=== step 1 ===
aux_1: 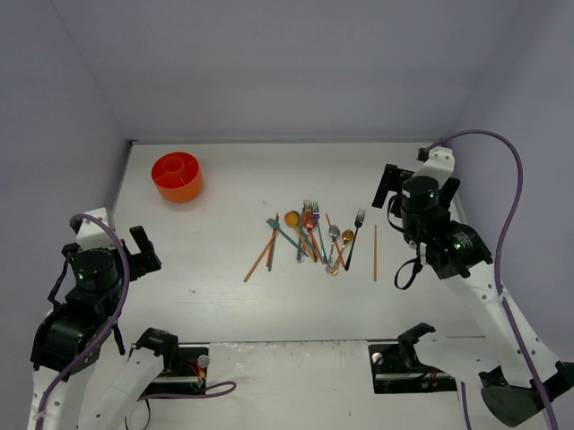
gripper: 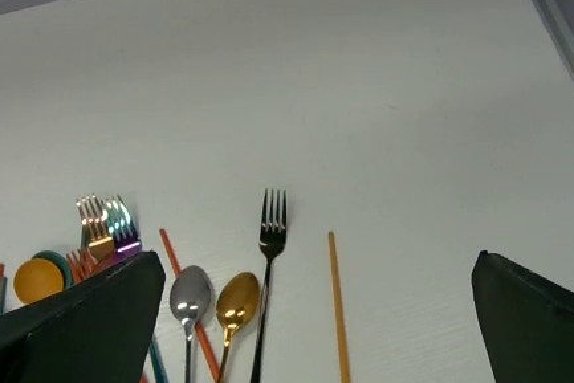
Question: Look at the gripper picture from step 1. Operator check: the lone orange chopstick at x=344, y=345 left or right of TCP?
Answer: Right

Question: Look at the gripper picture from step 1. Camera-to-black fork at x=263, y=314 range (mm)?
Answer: 444 mm

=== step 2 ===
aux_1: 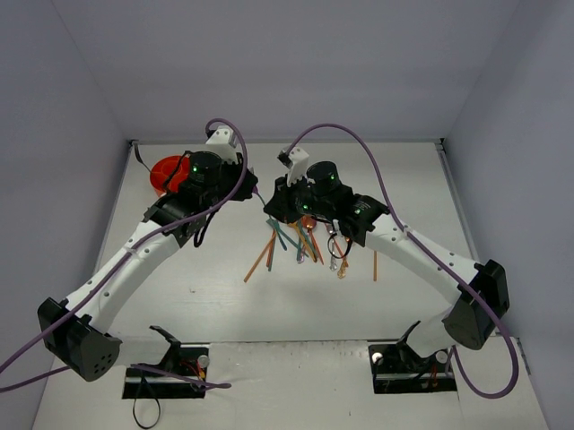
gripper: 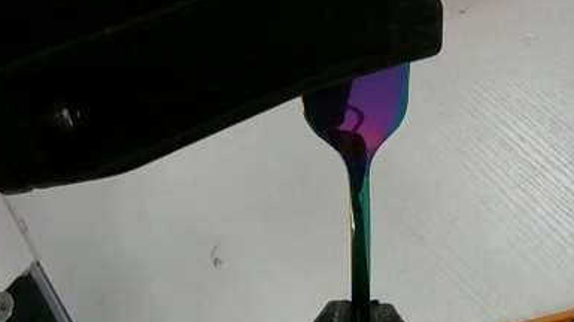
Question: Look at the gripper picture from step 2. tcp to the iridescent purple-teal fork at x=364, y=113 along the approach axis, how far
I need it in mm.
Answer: 22 mm

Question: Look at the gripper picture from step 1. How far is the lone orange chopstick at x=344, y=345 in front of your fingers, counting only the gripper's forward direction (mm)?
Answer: 106 mm

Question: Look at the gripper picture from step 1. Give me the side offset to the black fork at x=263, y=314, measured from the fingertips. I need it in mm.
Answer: 44 mm to the left

